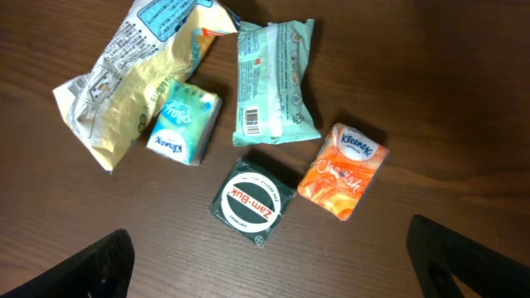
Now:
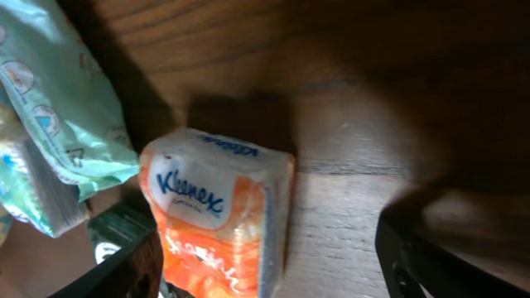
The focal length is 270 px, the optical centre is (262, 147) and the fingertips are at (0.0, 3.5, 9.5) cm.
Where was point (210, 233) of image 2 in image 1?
[357, 162]
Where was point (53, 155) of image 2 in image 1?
[283, 113]
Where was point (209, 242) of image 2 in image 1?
[352, 167]
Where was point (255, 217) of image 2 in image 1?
[381, 159]
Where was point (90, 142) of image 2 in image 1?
[307, 116]
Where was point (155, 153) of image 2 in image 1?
[344, 126]
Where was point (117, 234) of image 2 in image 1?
[263, 170]
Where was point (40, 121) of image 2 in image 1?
[291, 98]
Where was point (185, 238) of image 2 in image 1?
[337, 164]
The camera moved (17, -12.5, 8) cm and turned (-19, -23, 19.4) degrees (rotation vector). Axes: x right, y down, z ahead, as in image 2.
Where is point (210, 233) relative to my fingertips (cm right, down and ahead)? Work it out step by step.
In image 1: (357, 162)
Lens distortion: small
With the camera's turn undone = (357, 162) rotated by (19, 23, -19.4) degrees = (501, -7)
Parallax in x = 501 - 210 = 291 px
Pixels from centre = 501 - 262 = 239 px
Depth = (focal length * move right - pixels from centre * move ahead) / parallax = (270 * 17 - 239 * 8) / 291 = (4590 - 1912) / 291 = 2678 / 291 = 9.2 cm
Right of the camera = (x - centre x) * depth / focal length = (210 - 262) * 9.2 / 270 = -1.8 cm
Down from the camera = (y - centre y) * depth / focal length = (233 - 147) * 9.2 / 270 = 2.9 cm
From the fingertips = (right, down, depth) - fingertips = (-1.8, 2.9, 9.2) - (0.0, 3.5, 9.5) = (-1.8, -0.6, -0.3) cm
Would the fingertips close on that exact spot? yes
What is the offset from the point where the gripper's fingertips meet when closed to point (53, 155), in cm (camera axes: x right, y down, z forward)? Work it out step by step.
In image 1: (283, 113)
Lens distortion: small
With the camera's turn undone = (283, 113) rotated by (19, 23, -19.4) degrees = (376, -24)
Parallax in x = 376 - 53 = 323 px
Pixels from centre = 376 - 262 = 114 px
Depth = (focal length * move right - pixels from centre * move ahead) / parallax = (270 * 17 - 114 * 8) / 323 = (4590 - 912) / 323 = 3678 / 323 = 11.4 cm
Right of the camera ≈ -9.0 cm
Down from the camera ≈ 0.3 cm
From the fingertips = (right, down, depth) - fingertips = (-9.0, 0.3, 11.4) - (0.0, 3.5, 9.5) = (-9.0, -3.2, 1.9) cm
Would the fingertips close on that exact spot? no
